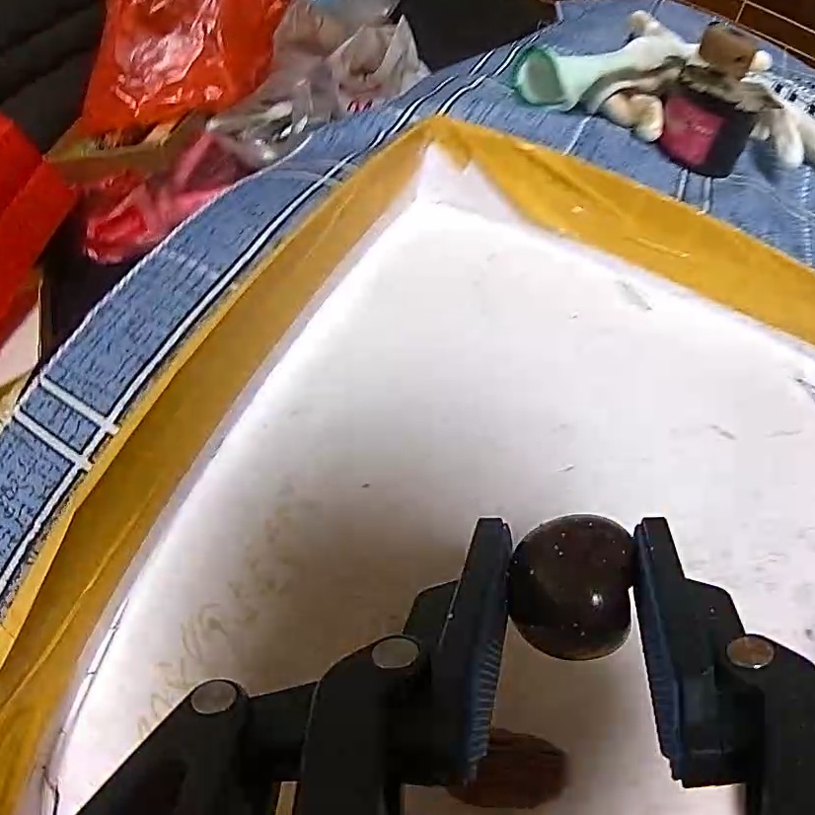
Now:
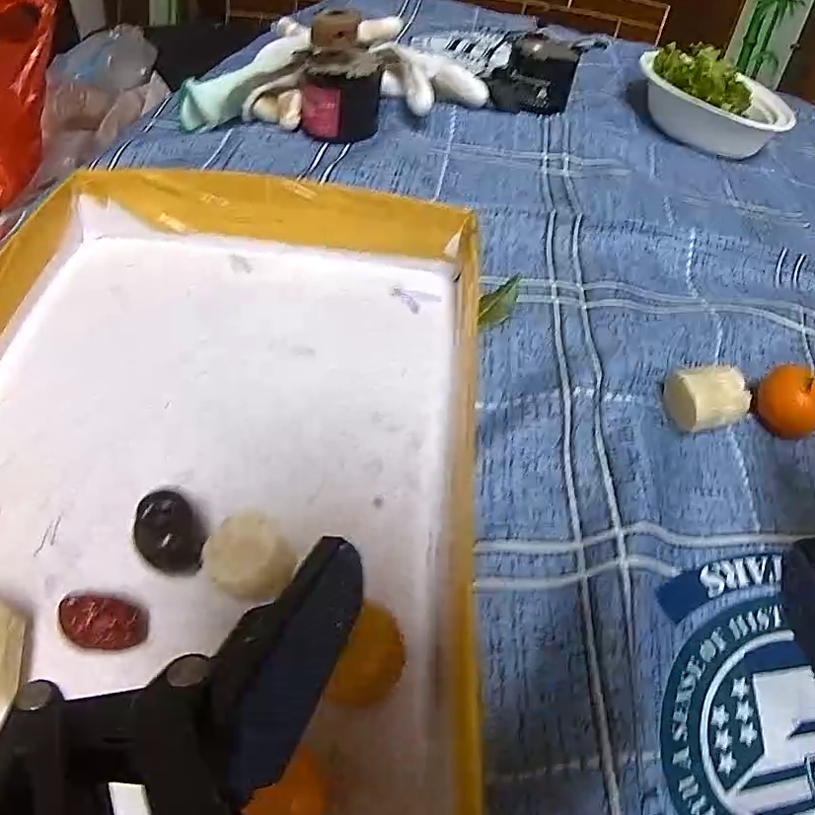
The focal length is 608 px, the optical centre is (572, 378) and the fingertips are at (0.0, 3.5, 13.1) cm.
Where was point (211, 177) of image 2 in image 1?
[612, 180]
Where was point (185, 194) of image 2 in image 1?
[579, 191]
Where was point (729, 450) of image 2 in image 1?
out of view
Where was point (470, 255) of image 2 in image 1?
out of view
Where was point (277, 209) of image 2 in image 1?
[690, 247]
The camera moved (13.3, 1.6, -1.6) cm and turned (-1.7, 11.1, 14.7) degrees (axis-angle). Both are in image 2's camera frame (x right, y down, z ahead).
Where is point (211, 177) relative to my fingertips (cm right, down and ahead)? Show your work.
Match in image 1: (612, 180)
Lens distortion: too large to triangulate
Depth by eye ≈ 25.2 cm
Right of the camera ≈ -18.0 cm
Down from the camera ≈ -10.0 cm
From the fingertips = (right, down, depth) − fingertips = (-18.0, -10.0, 25.2) − (0.0, 3.5, 13.1) = (-18.0, -13.5, 12.1) cm
If I closed now, would that point be between the fingertips? no
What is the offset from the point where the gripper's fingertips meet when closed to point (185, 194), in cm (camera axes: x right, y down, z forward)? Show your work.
Match in image 1: (579, 191)
Lens distortion: too large to triangulate
Depth by eye ≈ 25.3 cm
Right of the camera ≈ -19.7 cm
Down from the camera ≈ -9.3 cm
From the fingertips = (right, down, depth) − fingertips = (-19.7, -9.3, 25.3) − (0.0, 3.5, 13.1) = (-19.7, -12.8, 12.2) cm
If I closed now, would that point be between the fingertips? no
